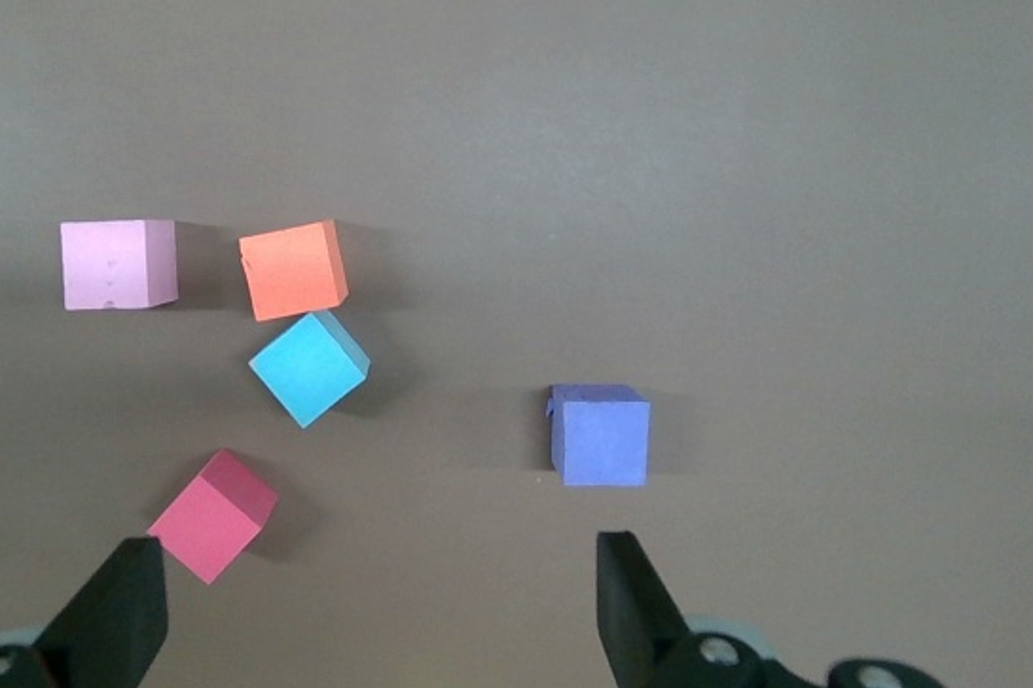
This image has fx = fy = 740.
1. If the purple block seen at <601, 434> and the red block seen at <213, 516> were both pushed rightward across the camera's view, which of the red block seen at <213, 516> or the purple block seen at <601, 434> would be in the lead?
A) the purple block
B) the red block
A
2. If a laser pointer's dot moved from the red block seen at <213, 516> to the purple block seen at <601, 434> on a screen displaying this picture, would it travel left or right?
A) right
B) left
A
